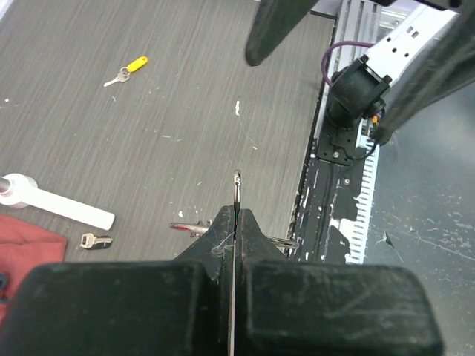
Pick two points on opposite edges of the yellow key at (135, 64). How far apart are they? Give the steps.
Real size ≈ 4.8 cm
Endpoints: (127, 70), (146, 58)
Size in the image = √((146 − 127)² + (70 − 58)²) = 22 px
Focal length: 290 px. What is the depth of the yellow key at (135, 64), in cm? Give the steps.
Depth = focal length × real size / size in the image = 290 × 4.8 / 22 = 63.3 cm
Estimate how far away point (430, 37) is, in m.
0.39
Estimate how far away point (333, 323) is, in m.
0.03
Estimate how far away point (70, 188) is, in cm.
52.2
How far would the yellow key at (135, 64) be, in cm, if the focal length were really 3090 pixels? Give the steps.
Depth = focal length × real size / size in the image = 3090 × 4.8 / 22 = 674.2 cm
